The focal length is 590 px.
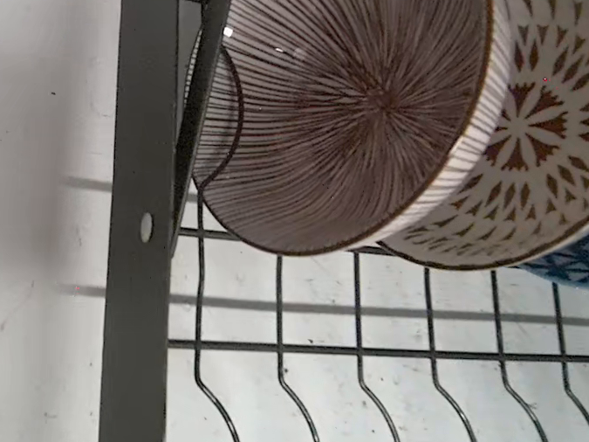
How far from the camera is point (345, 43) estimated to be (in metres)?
0.225

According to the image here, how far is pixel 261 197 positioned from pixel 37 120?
0.090 metres

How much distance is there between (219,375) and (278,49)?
0.121 meters

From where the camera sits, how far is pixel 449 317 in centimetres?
30.4

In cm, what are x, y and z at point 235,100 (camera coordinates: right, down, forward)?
(-2.4, -4.5, 24.1)

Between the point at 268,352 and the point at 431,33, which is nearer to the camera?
the point at 431,33

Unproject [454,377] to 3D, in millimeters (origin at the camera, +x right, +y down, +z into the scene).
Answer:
(61, 61, 301)

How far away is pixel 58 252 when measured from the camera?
211mm

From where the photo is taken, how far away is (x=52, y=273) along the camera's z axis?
20.9 cm

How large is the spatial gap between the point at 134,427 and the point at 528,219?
0.158 meters

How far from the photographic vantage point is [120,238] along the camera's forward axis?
0.597 ft

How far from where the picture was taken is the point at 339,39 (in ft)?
0.743

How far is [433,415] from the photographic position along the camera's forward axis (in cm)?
29.3

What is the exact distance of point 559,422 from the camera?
1.083ft

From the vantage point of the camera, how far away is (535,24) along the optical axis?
9.71 inches

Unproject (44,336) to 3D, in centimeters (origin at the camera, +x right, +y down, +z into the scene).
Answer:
(-9.0, 4.1, 20.5)

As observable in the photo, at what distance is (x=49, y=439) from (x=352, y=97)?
0.515 ft

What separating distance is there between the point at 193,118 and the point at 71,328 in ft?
0.307

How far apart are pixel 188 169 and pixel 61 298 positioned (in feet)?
0.269

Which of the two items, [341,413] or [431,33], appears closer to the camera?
[431,33]
